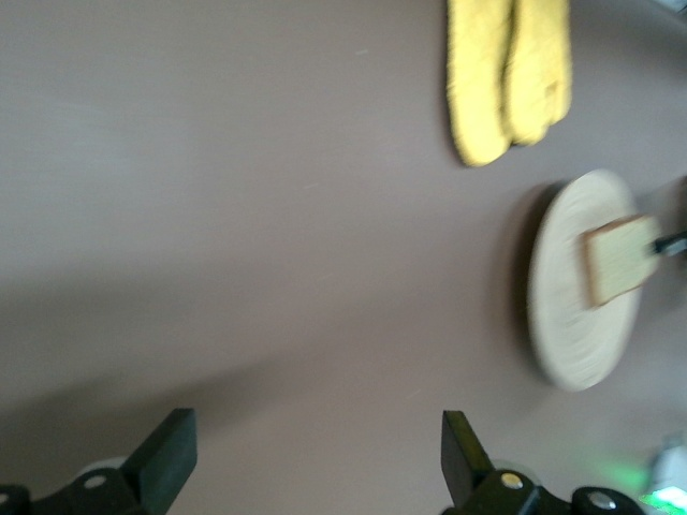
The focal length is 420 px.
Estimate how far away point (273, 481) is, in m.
0.335
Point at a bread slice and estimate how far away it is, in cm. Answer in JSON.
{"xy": [620, 258], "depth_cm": 59.6}
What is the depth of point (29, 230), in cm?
23.2
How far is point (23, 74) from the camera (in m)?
0.226
